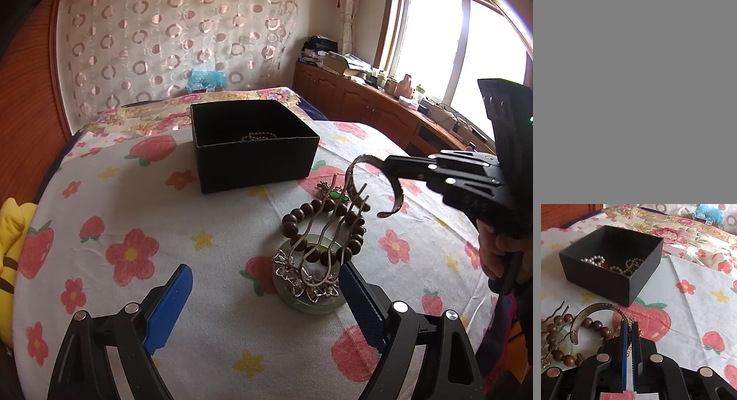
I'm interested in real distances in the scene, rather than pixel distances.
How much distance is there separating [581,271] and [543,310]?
0.280ft

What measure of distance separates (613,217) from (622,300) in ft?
3.581

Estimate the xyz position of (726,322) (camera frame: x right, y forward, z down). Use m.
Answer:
(0.134, 0.216, 0.034)

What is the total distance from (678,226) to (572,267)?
113.0cm

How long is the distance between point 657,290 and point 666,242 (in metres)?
0.763

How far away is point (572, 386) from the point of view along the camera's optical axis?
0.067m

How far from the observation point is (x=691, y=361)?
0.176m

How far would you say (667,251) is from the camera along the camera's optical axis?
0.790 metres

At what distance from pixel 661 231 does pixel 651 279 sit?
2.977 ft

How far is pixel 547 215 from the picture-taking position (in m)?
0.803

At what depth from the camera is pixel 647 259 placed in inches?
8.42

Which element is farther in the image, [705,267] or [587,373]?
[705,267]

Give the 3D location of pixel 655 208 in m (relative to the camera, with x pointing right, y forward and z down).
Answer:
(0.244, 1.843, -1.230)

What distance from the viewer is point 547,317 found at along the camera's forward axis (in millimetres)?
201

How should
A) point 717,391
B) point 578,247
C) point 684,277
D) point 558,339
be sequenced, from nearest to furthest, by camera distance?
point 717,391
point 558,339
point 578,247
point 684,277

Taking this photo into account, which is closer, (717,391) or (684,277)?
(717,391)

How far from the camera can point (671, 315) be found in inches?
8.71

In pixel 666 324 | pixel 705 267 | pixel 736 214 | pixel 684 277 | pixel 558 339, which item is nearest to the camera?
pixel 558 339

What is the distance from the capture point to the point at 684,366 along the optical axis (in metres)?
0.172

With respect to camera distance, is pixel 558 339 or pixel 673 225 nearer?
pixel 558 339

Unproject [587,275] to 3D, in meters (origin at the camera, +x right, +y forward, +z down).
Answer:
(-0.075, 0.217, -0.037)

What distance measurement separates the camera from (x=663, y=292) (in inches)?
9.88
